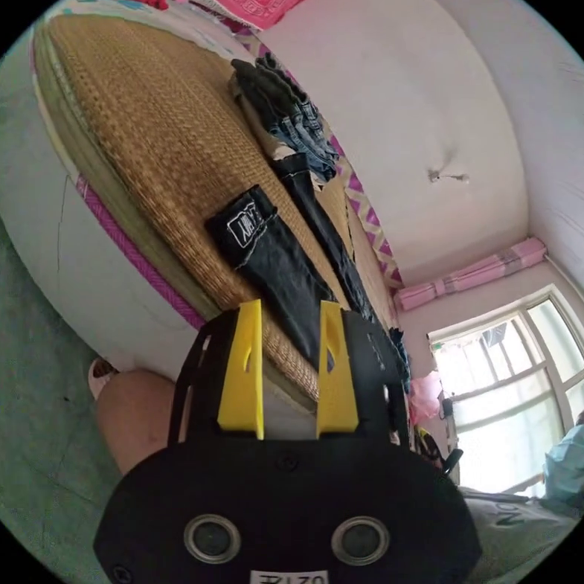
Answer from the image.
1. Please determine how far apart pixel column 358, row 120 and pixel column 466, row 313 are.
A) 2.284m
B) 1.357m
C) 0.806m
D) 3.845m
A
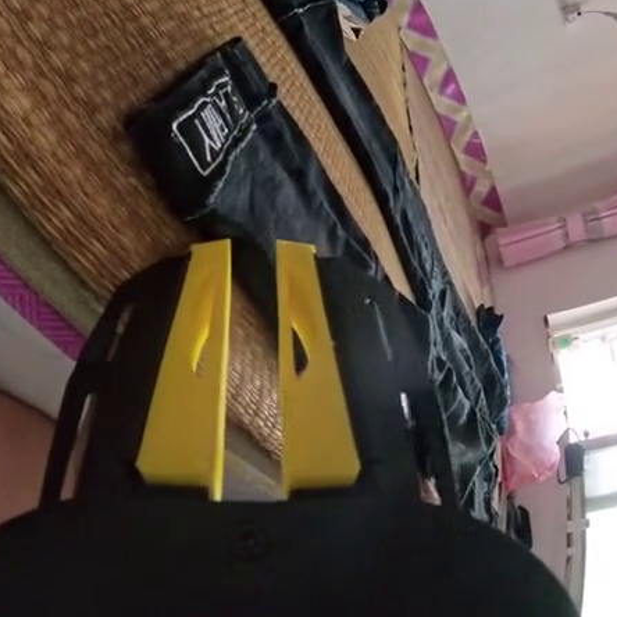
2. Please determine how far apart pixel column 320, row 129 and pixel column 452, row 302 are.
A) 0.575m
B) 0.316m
A
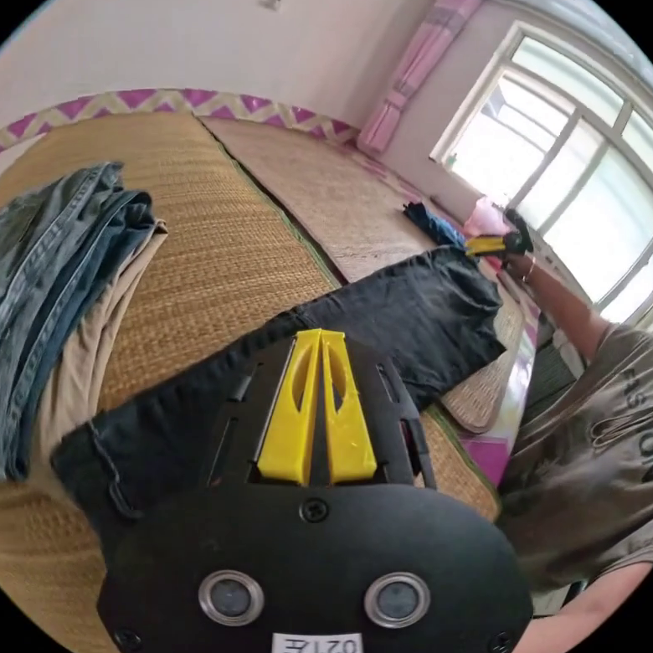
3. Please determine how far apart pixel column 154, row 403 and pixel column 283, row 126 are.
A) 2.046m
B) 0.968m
A
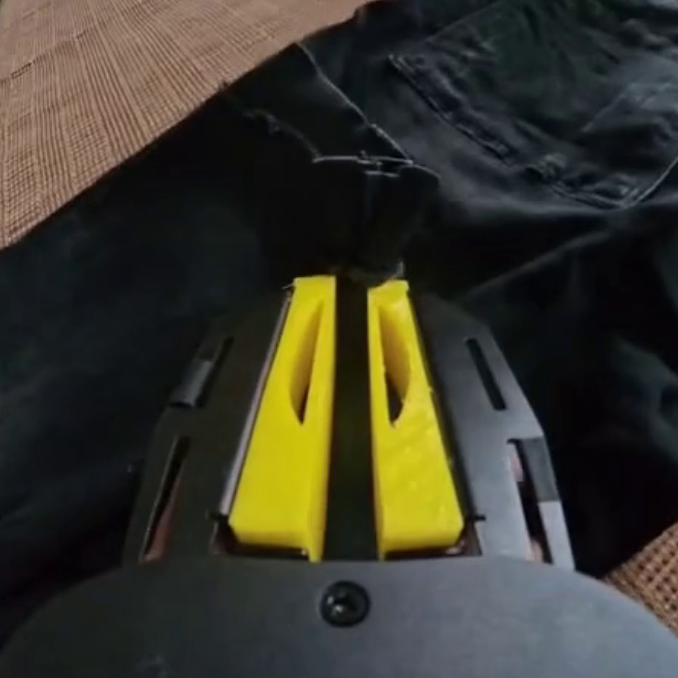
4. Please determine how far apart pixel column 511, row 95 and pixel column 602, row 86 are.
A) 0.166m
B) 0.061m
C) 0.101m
B
